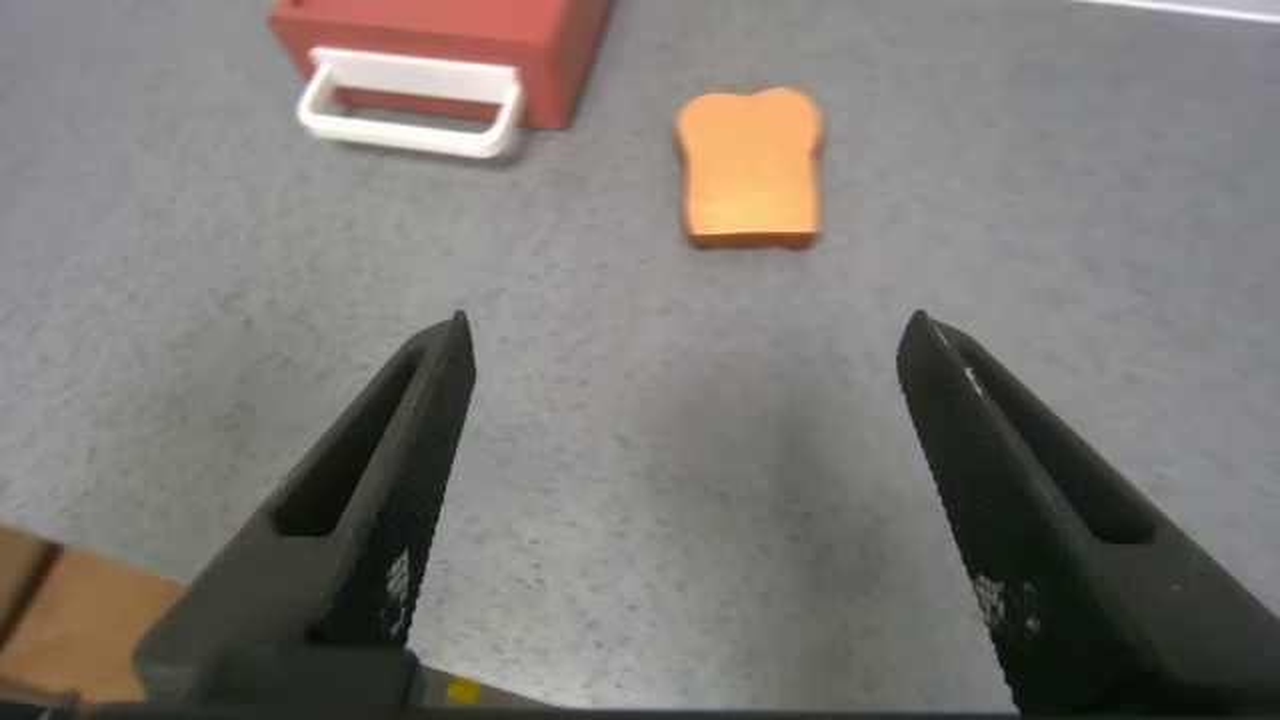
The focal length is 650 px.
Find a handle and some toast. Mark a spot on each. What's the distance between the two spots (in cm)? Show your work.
Handle: pixel (349, 69), depth ≈ 44.6 cm
Toast: pixel (749, 137), depth ≈ 42.3 cm
Offset in the image plane ≈ 27.8 cm
Depth offset = 44.6 − 42.3 = 2.3 cm
Distance = √(offset in the image plane² + depth offset²) = √(27.8² + 2.3²) = 27.9 cm
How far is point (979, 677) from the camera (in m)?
0.314
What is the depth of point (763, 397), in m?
0.379
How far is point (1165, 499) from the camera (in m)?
0.340
